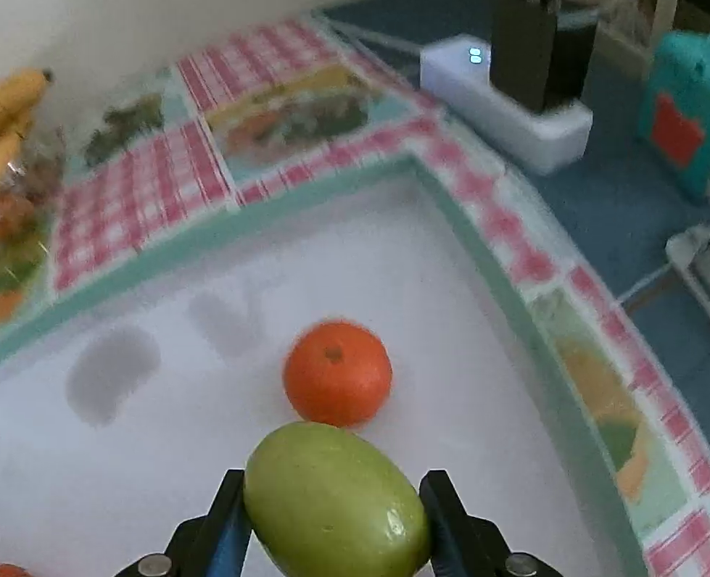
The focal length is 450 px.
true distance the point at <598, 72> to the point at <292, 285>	0.304 metres.
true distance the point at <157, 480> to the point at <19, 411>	0.106 metres.
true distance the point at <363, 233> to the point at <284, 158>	0.072 metres.
